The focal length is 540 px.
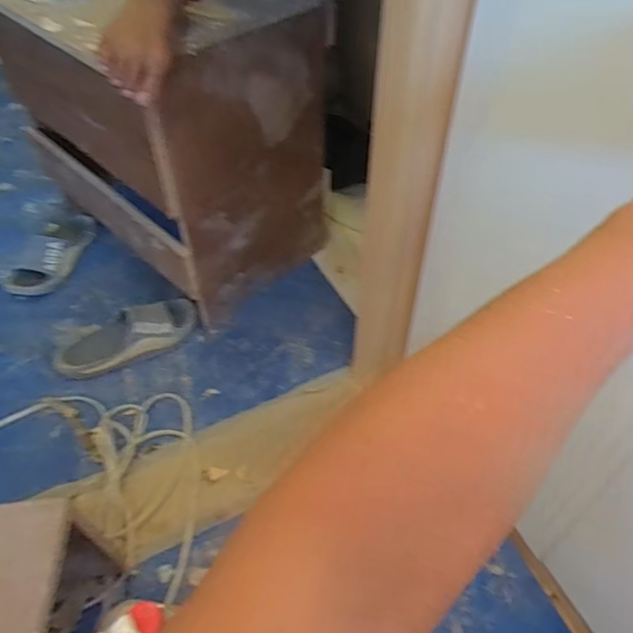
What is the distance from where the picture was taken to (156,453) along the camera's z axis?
1010 millimetres

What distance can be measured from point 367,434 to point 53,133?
1.33 m

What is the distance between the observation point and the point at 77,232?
1.33 metres

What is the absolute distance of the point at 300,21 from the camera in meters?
0.90

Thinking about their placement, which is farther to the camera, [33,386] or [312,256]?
[312,256]

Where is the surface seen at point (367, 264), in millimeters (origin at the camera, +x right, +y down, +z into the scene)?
(81, -83, 839)

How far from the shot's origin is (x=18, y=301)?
122.9 centimetres

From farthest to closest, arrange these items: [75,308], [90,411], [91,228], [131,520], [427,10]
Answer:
1. [91,228]
2. [75,308]
3. [90,411]
4. [131,520]
5. [427,10]

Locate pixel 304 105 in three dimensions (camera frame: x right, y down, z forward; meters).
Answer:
(-0.020, -0.400, 0.996)

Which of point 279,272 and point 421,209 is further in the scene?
point 279,272

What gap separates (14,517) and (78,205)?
0.92 m

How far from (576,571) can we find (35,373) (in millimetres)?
1064

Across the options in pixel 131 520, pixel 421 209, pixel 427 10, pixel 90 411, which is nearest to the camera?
pixel 427 10

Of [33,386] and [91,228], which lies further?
[91,228]

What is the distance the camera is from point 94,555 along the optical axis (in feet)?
2.51

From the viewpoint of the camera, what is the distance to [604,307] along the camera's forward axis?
10.24 inches

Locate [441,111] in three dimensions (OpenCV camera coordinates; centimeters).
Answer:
(15.6, -25.5, 63.8)

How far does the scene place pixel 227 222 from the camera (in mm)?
1051

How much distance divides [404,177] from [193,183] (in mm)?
409

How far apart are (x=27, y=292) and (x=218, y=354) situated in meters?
0.45

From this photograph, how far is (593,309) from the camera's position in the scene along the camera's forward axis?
25.9 cm

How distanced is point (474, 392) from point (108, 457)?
0.88 m

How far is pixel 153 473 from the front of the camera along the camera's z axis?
3.230ft
